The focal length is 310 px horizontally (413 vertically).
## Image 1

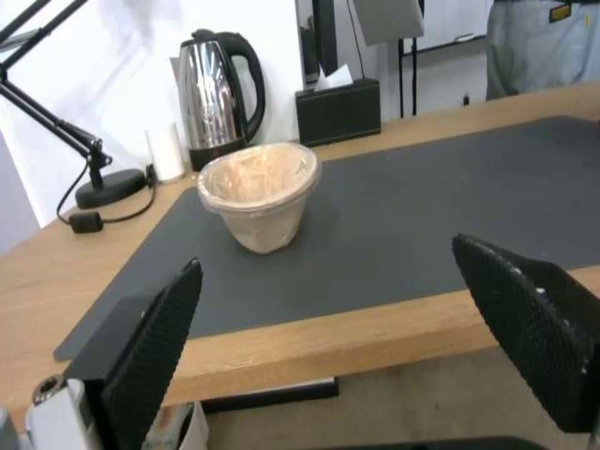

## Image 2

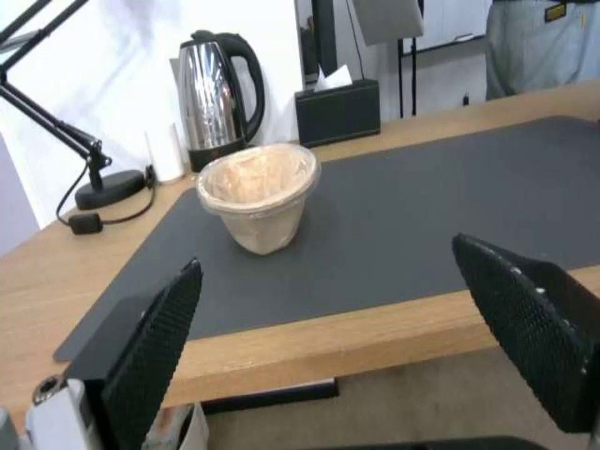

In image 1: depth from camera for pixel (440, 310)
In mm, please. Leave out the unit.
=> 235
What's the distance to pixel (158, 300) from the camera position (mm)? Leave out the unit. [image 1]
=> 87
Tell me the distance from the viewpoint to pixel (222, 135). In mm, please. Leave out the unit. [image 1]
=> 708
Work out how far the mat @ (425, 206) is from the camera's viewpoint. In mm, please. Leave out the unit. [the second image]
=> 378
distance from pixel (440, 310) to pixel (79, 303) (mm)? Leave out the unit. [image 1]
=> 376
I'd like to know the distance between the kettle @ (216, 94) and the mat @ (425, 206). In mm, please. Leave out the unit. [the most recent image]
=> 500
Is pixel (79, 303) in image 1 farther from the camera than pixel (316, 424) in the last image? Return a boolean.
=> False
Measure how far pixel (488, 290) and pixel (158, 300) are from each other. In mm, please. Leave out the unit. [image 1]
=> 105
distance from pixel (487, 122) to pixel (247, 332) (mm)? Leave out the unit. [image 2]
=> 647
